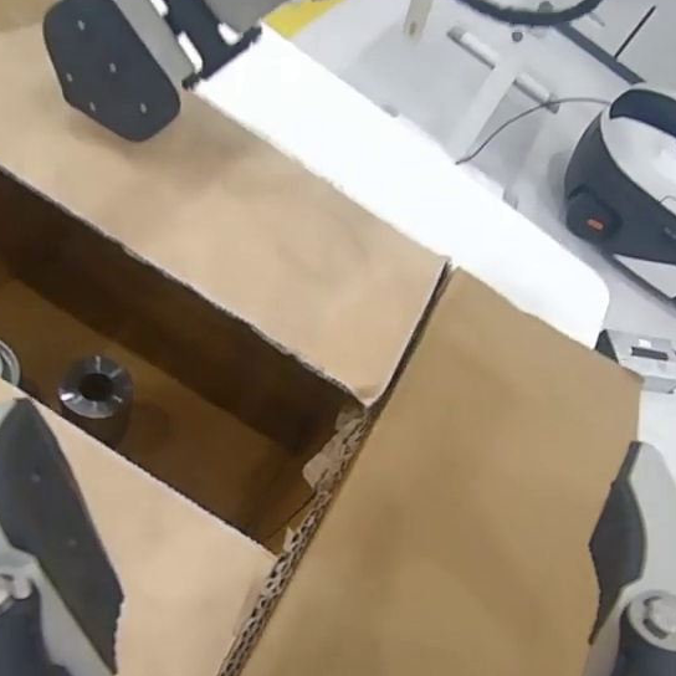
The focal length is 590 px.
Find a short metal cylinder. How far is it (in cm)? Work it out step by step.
Pixel: (97, 390)
Edge pixels: (63, 376), (129, 413)
Size in the image = sqrt((129 - 63)^2 + (413 - 376)^2) = 76 px
Real size ≈ 4.0 cm
Distance = focal length * real size / size in the image = 590 * 4.0 / 76 = 31.1 cm
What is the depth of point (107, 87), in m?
0.236
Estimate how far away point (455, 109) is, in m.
1.877
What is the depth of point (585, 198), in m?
1.731
